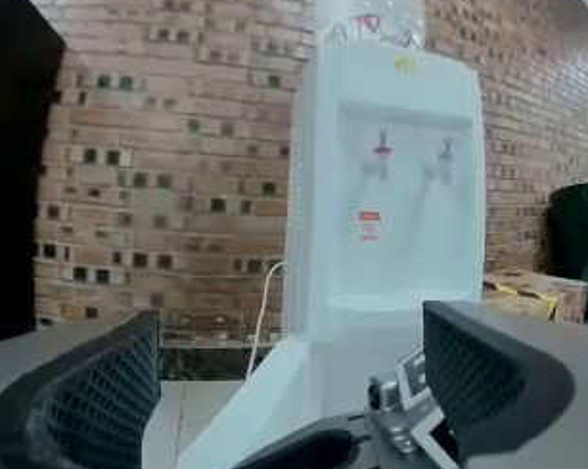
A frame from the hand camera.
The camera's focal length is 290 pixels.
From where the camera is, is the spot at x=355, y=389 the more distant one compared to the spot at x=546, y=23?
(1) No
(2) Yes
(1)
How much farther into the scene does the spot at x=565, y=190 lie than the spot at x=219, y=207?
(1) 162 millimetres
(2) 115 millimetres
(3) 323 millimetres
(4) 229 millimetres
(1)
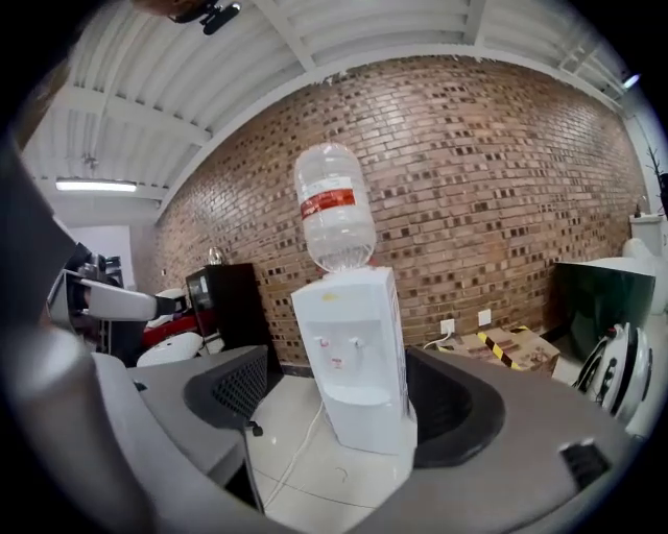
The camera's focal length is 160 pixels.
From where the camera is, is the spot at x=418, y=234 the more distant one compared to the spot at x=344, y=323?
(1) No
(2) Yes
(2)
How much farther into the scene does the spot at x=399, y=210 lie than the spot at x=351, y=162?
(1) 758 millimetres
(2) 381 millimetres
(2)
